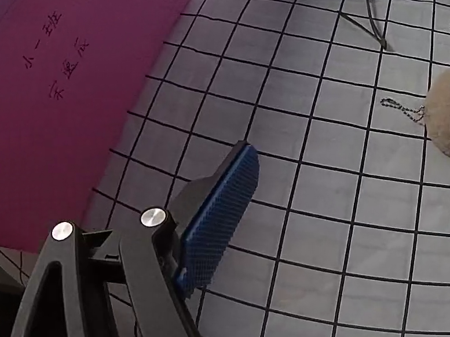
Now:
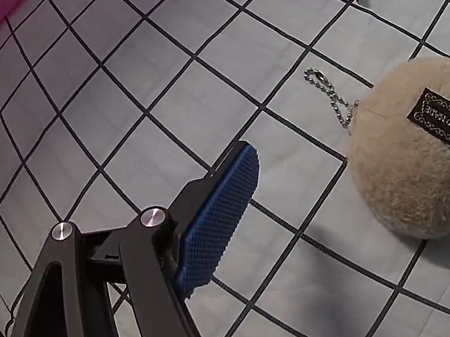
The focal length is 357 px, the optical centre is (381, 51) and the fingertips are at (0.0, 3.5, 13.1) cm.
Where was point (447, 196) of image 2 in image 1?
out of view
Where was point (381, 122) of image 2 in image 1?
[446, 109]
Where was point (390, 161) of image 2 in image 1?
out of view
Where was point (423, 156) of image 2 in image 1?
out of view
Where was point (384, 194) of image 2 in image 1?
out of view
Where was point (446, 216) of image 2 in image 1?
out of view
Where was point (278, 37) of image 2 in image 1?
[354, 87]
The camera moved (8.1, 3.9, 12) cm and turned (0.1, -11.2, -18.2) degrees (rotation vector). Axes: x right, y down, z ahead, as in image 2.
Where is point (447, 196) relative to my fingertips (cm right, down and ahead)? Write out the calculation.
Match in image 1: out of view, so can't triangulate
Estimated depth: about 11.6 cm
Right of the camera: about 2.3 cm
Down from the camera: about 5.1 cm
Offset = (right, down, depth) - fingertips = (2.3, 5.1, 11.6) - (0.0, 3.5, 13.1) = (2.3, 1.6, -1.5) cm
Would closing now pinch that exact spot? maybe
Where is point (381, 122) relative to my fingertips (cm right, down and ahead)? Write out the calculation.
Match in image 1: (446, 109)
Lens distortion: small
Without the rotation = (446, 109) rotated by (-0.1, 11.2, 18.2) degrees = (497, 142)
Parallax in x = 497 - 381 = 116 px
Pixels from centre = 497 - 381 = 116 px
Depth = (focal length * move right - pixels from centre * move ahead) / parallax = (357 * 8.1 - 116 * 12) / 116 = (2891.7 - 1392) / 116 = 1499.7 / 116 = 12.9 cm
Right of the camera = (x - centre x) * depth / focal length = (381 - 381) * 12.9 / 357 = 0.0 cm
Down from the camera = (y - centre y) * depth / focal length = (122 - 51) * 12.9 / 357 = 2.6 cm
Offset = (right, down, depth) - fingertips = (0.0, 2.6, 12.9) - (0.0, 3.5, 13.1) = (0.0, -0.9, -0.2) cm
Would closing now pinch that exact spot? yes
